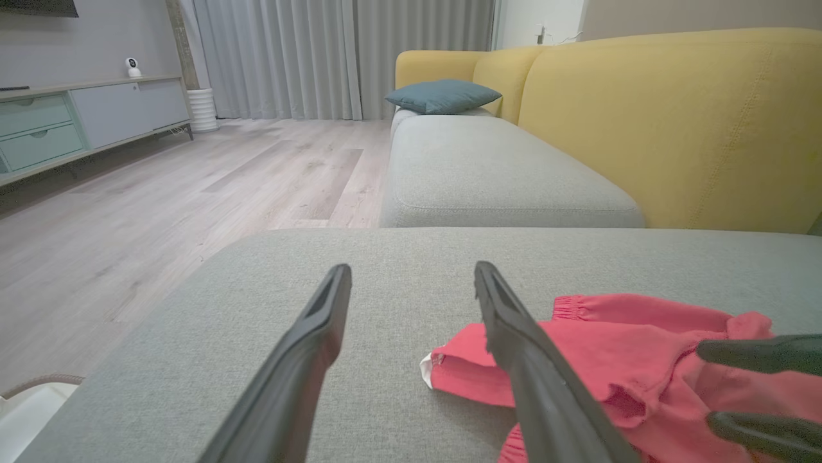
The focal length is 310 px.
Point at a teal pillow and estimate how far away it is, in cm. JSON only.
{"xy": [442, 95], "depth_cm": 159.5}
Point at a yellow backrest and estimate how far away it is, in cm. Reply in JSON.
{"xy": [673, 129], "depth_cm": 62.4}
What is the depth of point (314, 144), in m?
2.472
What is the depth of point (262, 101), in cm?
345.4
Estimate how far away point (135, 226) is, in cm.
124.4
